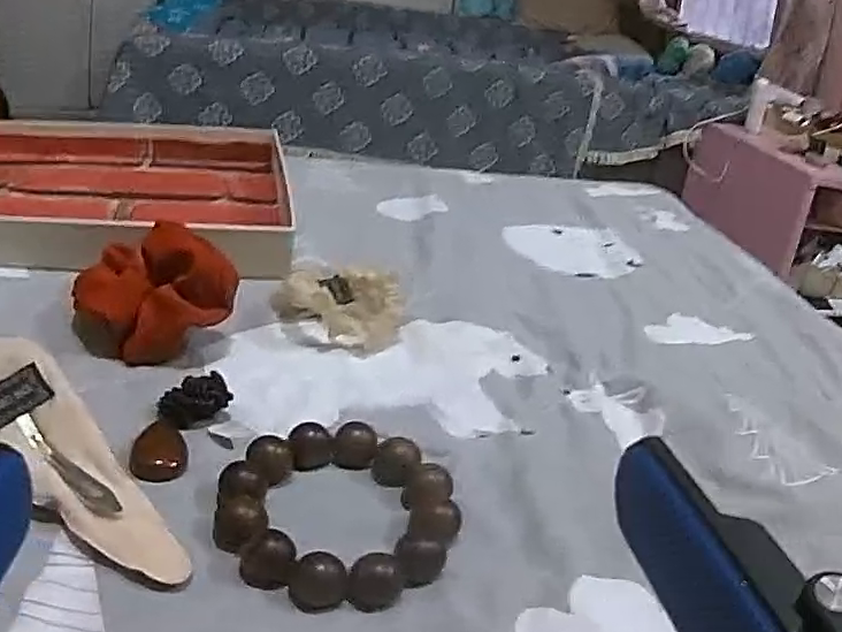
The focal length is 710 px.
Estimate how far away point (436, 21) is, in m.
3.438
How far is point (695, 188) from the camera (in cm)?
190.8
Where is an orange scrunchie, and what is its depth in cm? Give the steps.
Position in the image: (147, 292)
Edges: (107, 340), (207, 242)
Size in pixels = sqrt((207 - 107)**2 + (340 - 242)**2) = 140 px
Physical size ~ 7.1 cm
Depth = focal length * physical size / size in pixels = 710 * 7.1 / 140 = 36.0 cm
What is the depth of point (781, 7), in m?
2.180
